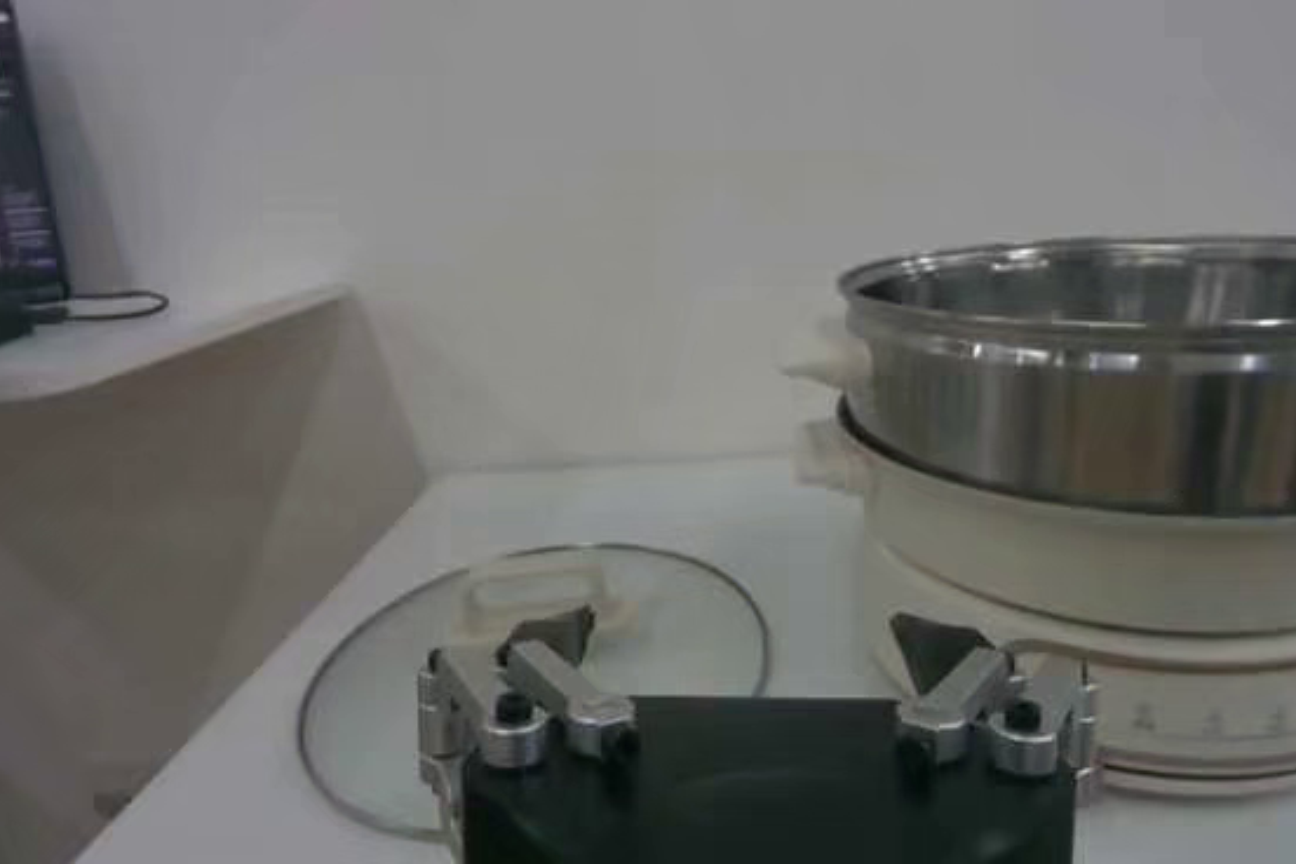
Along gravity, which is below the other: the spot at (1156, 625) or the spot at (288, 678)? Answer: the spot at (288, 678)
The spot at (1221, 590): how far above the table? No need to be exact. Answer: about 5 inches
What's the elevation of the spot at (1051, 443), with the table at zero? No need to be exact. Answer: about 7 inches
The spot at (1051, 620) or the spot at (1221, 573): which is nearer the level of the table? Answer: the spot at (1051, 620)
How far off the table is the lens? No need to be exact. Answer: about 12 inches
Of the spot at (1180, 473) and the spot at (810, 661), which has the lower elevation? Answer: the spot at (810, 661)
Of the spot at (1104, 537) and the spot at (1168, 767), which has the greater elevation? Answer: the spot at (1104, 537)
